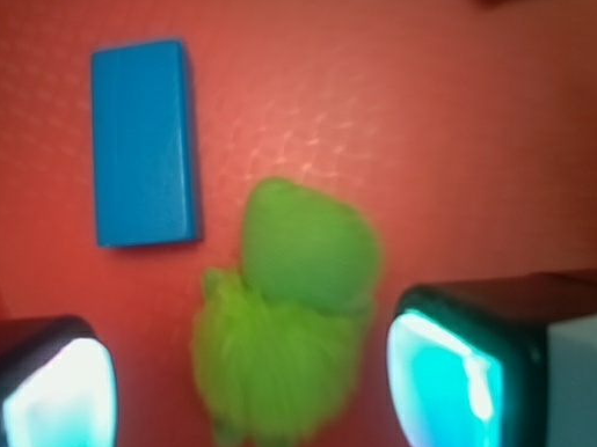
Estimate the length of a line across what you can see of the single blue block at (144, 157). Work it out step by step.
Physical size ≈ 6.0 cm
Edge pixels: (139, 44), (148, 244)
Size in the image = √((148 - 139)² + (244 - 44)²) = 200 px
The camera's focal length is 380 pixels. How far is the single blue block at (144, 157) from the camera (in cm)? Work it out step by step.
Distance = focal length · physical size / size in the image = 380 · 6.0 / 200 = 11.4 cm
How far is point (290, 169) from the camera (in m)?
0.119
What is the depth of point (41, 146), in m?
0.124
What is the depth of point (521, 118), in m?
0.117
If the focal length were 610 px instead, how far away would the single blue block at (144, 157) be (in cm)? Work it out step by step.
Distance = focal length · physical size / size in the image = 610 · 6.0 / 200 = 18.3 cm
